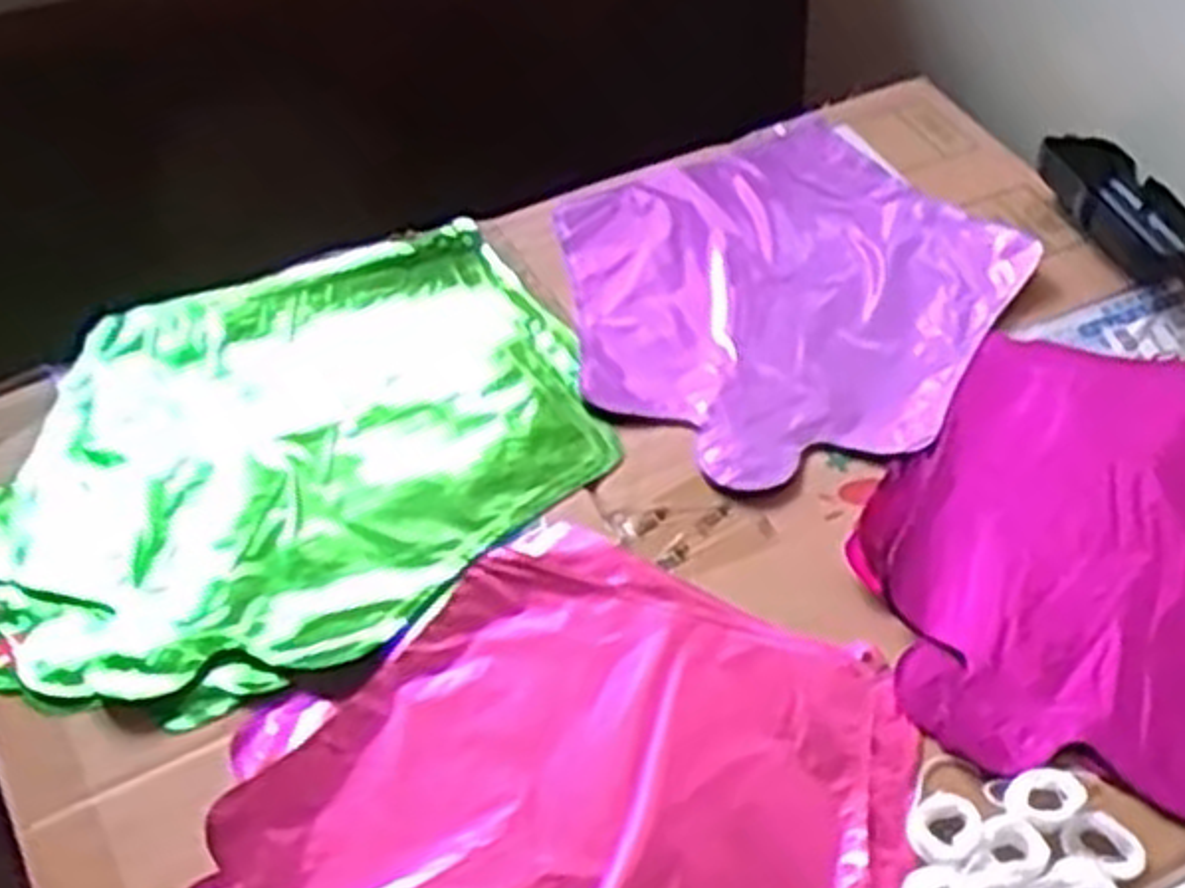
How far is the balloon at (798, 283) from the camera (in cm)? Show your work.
Edges: (561, 257), (1041, 257)
True size: about 23.7 cm
Size in the image = 1041 - 561 = 480 px
Focal length: about 1370 px
Distance from the camera = focal length * true size / size in the image = 1370 * 23.7 / 480 = 67.6 cm
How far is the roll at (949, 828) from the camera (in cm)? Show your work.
Edges: (906, 827), (983, 827)
True size: about 2.7 cm
Size in the image = 983 - 906 = 77 px
Distance from the camera = focal length * true size / size in the image = 1370 * 2.7 / 77 = 48.0 cm
